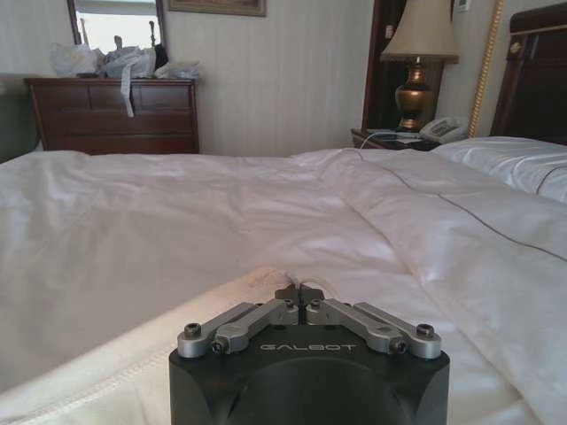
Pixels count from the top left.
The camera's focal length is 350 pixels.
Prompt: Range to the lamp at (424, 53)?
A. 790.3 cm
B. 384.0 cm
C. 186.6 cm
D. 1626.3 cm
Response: C.

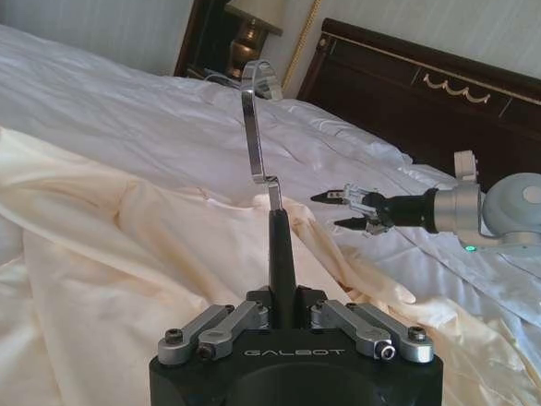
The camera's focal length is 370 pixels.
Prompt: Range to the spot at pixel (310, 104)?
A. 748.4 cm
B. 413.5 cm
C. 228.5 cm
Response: C.

